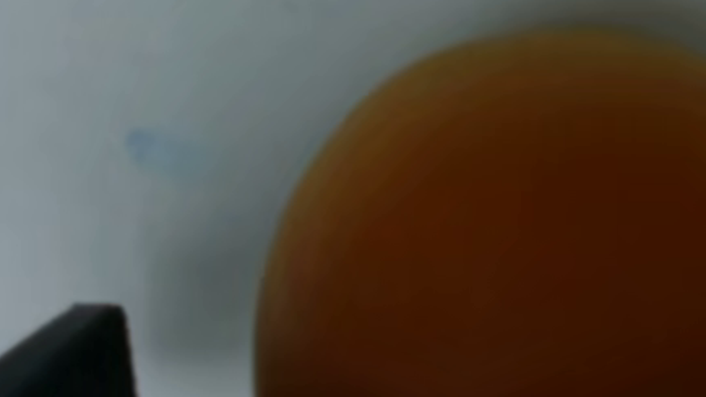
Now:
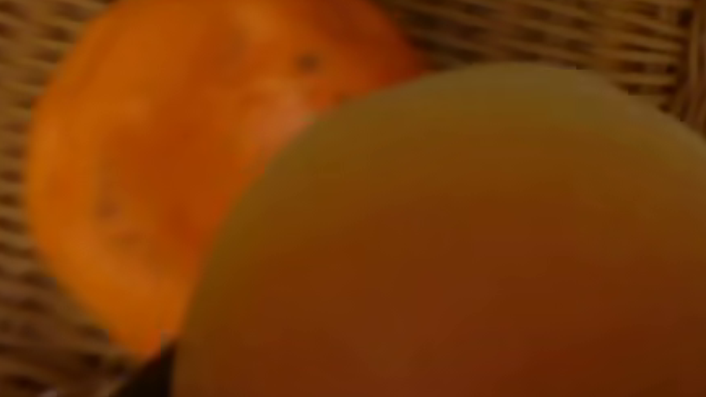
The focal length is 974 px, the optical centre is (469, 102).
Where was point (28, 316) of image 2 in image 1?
out of view
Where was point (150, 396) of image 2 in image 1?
on the gripper
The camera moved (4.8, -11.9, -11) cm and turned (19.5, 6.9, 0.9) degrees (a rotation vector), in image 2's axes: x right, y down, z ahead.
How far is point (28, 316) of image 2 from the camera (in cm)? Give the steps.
Same point in image 1: out of view, so can't triangulate
Depth by eye ≈ 22.1 cm
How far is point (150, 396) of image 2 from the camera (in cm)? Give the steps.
Same point in image 1: it moves with the camera, so can't triangulate
Depth by eye ≈ 11.1 cm
